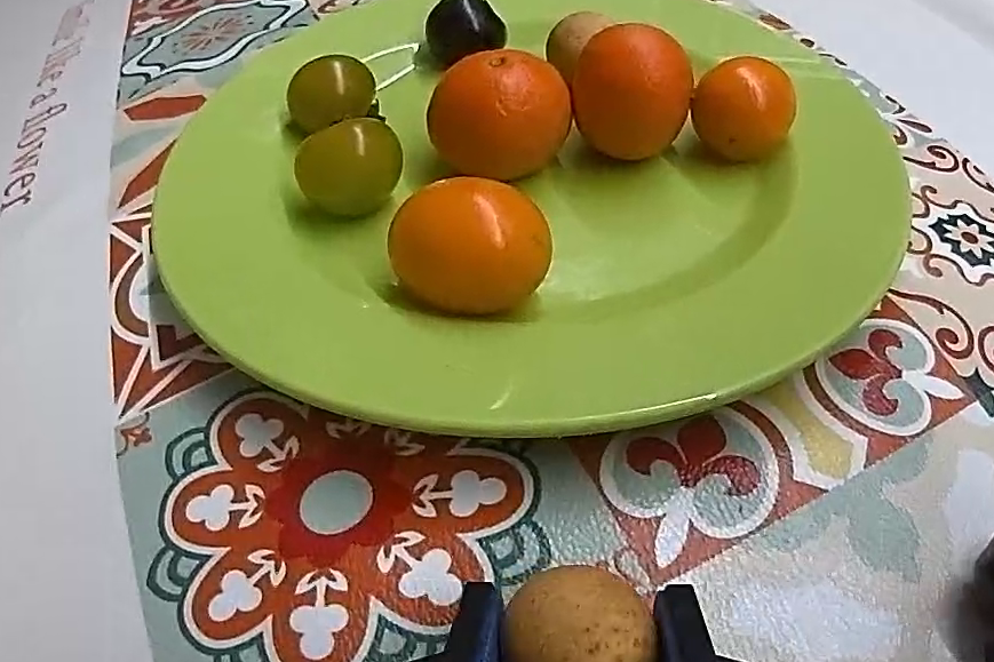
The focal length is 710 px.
Given the tan-brown fruit at column 575, row 627 and the orange at column 468, row 245, return the one closer to the camera.
Checking the tan-brown fruit at column 575, row 627 against the orange at column 468, row 245, the one with less depth is the tan-brown fruit.
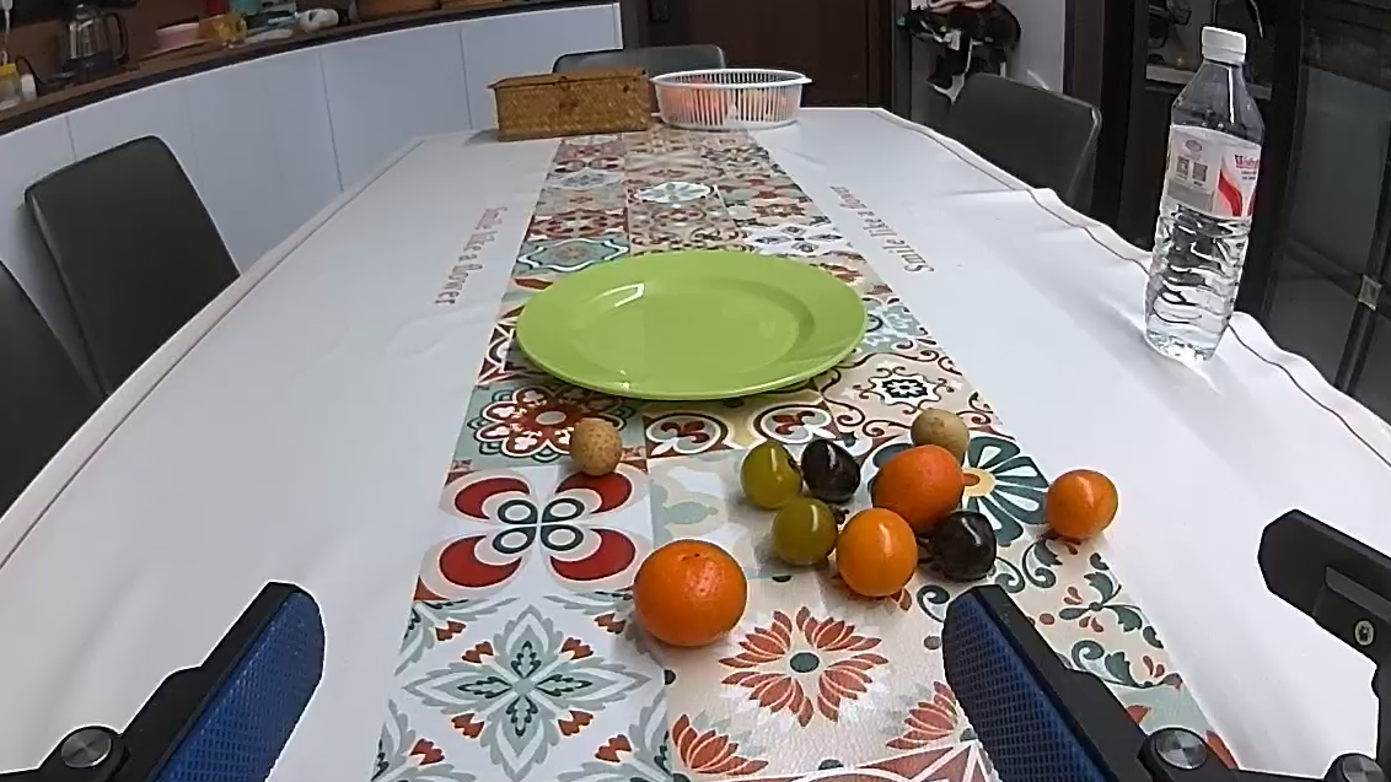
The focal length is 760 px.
Given the green plate at column 678, row 324 and the woven box at column 611, row 97, return the one closer to the camera.
Checking the green plate at column 678, row 324 against the woven box at column 611, row 97, the one with less depth is the green plate.
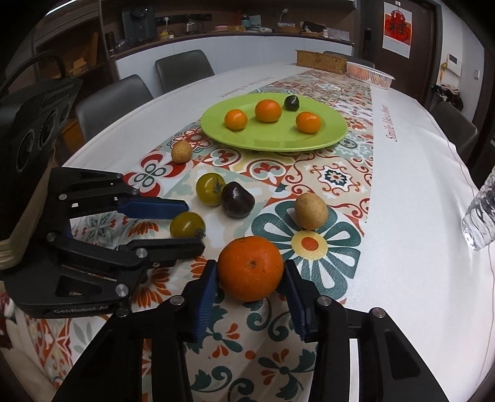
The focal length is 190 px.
Given the tomato at column 210, row 185 and the plate at column 281, row 136, return the one closer to the camera.
Checking the tomato at column 210, row 185 against the plate at column 281, row 136, the one with less depth is the tomato.
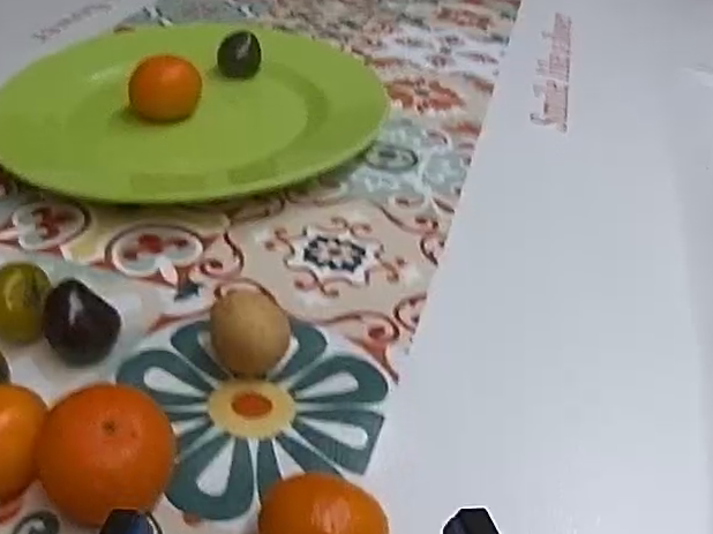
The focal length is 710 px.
Given the green plate at column 59, row 123 and the small brown fruit at column 252, row 332, return the one closer to the camera.
Checking the green plate at column 59, row 123 against the small brown fruit at column 252, row 332, the one with less depth is the small brown fruit.
